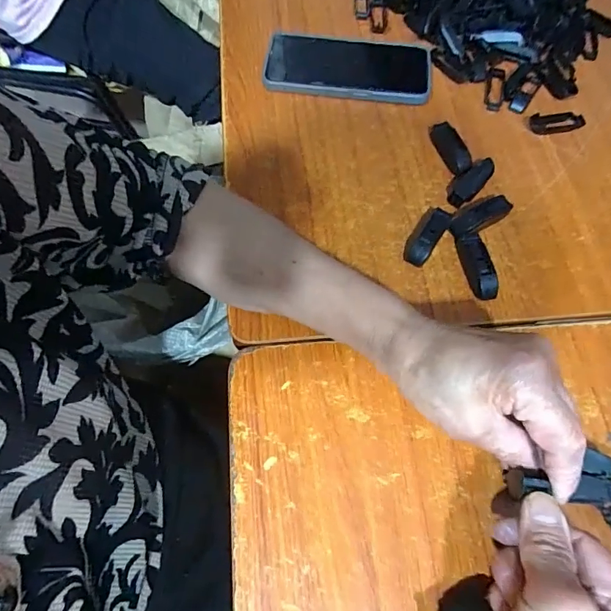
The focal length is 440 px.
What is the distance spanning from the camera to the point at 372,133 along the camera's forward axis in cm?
41.6

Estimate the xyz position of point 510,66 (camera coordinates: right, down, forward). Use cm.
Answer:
(21.2, -24.7, 45.3)

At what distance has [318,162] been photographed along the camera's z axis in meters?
0.390

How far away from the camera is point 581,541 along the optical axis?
0.232 metres

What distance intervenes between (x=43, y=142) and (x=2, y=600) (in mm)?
209

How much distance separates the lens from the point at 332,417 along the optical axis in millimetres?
302

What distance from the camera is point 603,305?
346 millimetres

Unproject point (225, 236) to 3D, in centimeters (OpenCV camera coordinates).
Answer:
(-5.4, -4.6, 29.6)

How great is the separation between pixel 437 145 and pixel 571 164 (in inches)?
4.93

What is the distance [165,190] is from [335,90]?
231mm

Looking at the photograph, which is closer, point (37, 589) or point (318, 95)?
point (37, 589)

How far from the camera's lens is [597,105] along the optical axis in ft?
1.453

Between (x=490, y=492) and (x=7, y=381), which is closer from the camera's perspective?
(x=7, y=381)

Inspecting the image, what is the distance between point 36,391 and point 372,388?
20.3 cm

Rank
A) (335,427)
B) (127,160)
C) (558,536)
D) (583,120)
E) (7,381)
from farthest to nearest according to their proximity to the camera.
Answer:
(583,120) > (335,427) > (127,160) > (558,536) > (7,381)

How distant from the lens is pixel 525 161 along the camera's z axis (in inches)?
16.06

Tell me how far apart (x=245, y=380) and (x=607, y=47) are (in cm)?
54.8

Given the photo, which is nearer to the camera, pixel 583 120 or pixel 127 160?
pixel 127 160

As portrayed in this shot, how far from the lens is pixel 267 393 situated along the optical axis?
0.308 m

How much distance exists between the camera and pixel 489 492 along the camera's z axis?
0.288m

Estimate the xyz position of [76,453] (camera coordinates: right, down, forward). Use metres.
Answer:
(-0.123, 0.079, 0.235)

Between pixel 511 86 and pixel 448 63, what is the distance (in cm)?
6.8

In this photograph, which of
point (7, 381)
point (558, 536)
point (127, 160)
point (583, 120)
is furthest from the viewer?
point (583, 120)
